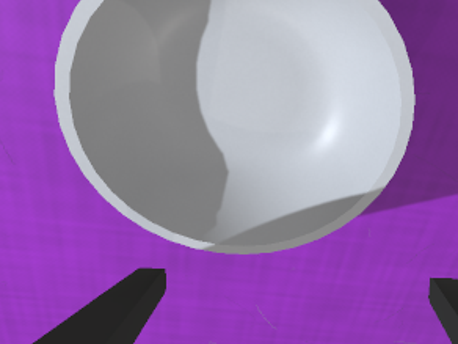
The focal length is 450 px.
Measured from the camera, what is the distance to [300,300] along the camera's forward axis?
167 millimetres

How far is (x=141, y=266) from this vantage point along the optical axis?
161 millimetres

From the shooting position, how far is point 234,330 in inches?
7.02

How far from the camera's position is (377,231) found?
0.145 metres

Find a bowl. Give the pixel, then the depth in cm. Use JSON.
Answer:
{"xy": [234, 92], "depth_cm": 11.7}

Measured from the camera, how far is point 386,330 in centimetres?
17.4

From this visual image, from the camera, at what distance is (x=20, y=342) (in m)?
0.189

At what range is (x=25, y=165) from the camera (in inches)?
5.55
